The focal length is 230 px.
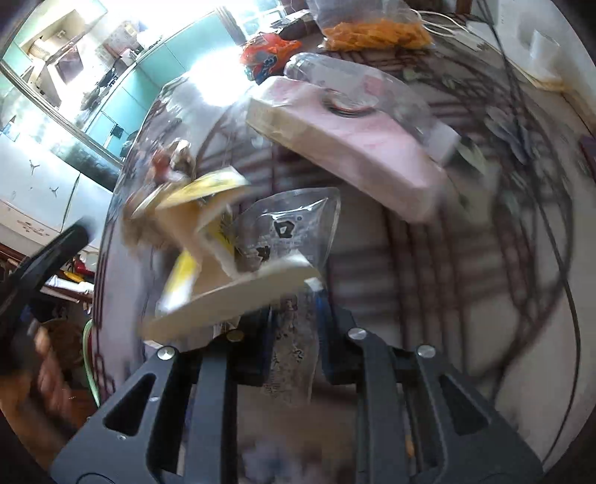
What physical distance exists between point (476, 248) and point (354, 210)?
0.326ft

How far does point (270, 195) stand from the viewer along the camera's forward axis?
0.654 ft

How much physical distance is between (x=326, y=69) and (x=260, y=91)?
0.203 ft

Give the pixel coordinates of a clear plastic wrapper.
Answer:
[294, 231]

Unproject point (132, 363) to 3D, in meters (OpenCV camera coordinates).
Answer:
(-0.196, 0.156, 0.188)

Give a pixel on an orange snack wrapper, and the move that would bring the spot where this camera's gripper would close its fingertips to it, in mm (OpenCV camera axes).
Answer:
[266, 56], offset (-42, -280, 114)

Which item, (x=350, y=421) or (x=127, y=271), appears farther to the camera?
(x=127, y=271)

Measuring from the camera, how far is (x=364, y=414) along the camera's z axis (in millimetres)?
45

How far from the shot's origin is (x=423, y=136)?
14.6 centimetres

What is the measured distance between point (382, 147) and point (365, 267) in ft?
0.265

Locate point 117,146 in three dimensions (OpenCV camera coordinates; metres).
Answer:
(-1.582, -0.763, 1.453)

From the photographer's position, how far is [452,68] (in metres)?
0.189

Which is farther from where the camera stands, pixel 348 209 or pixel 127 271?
pixel 127 271

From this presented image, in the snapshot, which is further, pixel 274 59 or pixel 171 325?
pixel 274 59

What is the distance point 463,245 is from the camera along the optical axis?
0.132 m

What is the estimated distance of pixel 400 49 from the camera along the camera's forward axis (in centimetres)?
22.7

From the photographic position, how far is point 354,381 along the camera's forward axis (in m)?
0.066

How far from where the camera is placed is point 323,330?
83 millimetres

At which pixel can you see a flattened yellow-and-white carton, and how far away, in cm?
(231, 293), 7.6 cm

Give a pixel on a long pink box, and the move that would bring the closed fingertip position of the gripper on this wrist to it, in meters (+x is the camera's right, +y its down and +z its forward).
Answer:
[357,145], offset (0.033, -0.086, -0.010)

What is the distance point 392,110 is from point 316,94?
60 millimetres
